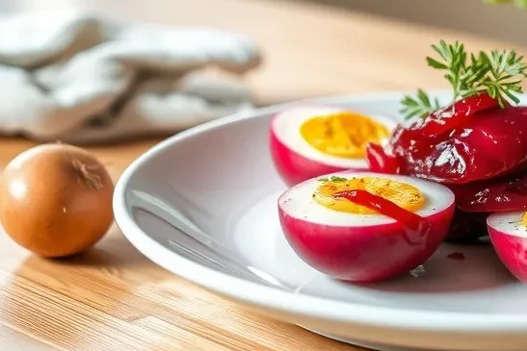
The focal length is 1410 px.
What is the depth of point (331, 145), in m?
0.66
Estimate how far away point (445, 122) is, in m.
0.58
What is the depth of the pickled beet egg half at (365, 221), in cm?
53.9
